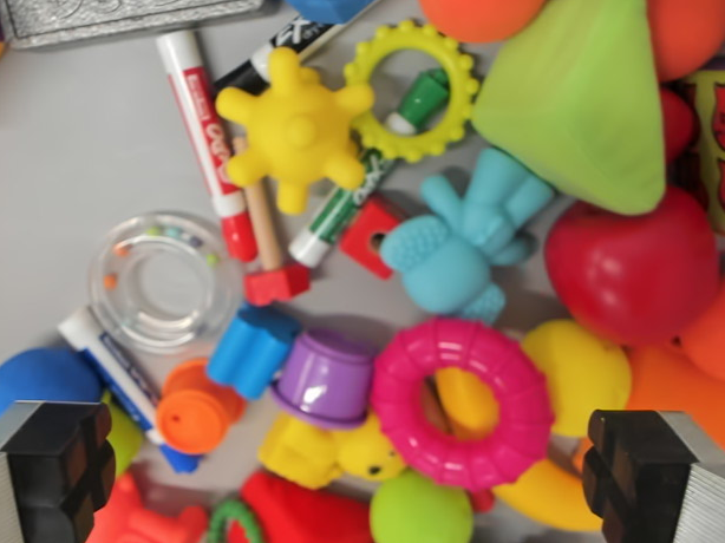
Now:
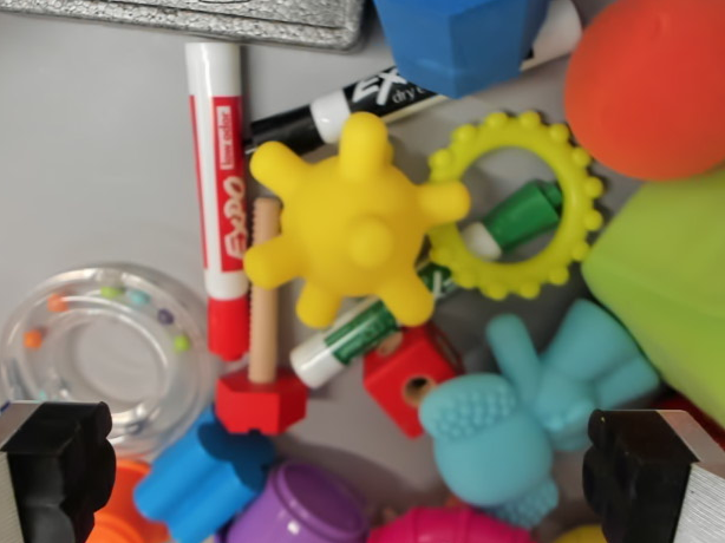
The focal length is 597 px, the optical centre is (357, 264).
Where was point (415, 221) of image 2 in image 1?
[336, 115]
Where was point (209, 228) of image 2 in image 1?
[205, 166]
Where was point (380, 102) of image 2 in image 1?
[295, 41]
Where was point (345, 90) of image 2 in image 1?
[271, 40]
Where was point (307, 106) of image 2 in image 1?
[248, 60]
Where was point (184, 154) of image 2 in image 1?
[176, 119]
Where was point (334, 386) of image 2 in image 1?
[327, 265]
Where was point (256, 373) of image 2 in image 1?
[267, 262]
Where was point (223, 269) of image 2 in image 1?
[224, 193]
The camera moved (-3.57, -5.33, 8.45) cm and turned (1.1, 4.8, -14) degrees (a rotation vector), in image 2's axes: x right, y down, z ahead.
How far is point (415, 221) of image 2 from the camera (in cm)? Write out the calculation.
Same point in image 1: (336, 115)
Lens distortion: small
With the camera's turn undone = (336, 115) rotated by (-1.1, -4.8, 14) degrees = (322, 120)
Shift in y = 120 − 221 = -101 px
Pixels from centre = 120 − 264 = -144 px
Depth = (focal length × move down − pixels from centre × move ahead) ÷ shift = (597 × (-5.33) − (-144) × 8.45) ÷ (-101) = (-3182.01 − (-1216.8)) ÷ (-101) = -1965.21 ÷ (-101) = 19.5 cm
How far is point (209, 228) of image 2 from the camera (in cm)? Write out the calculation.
Same point in image 1: (205, 166)
Lens distortion: small
With the camera's turn undone = (205, 166) rotated by (-1.1, -4.8, 14) degrees = (179, 135)
Shift in y = 135 − 228 = -93 px
Pixels from centre = 135 − 264 = -129 px
Depth = (focal length × move down − pixels from centre × move ahead) ÷ shift = (597 × (-5.33) − (-129) × 8.45) ÷ (-93) = (-3182.01 − (-1090.05)) ÷ (-93) = -2091.96 ÷ (-93) = 22.5 cm
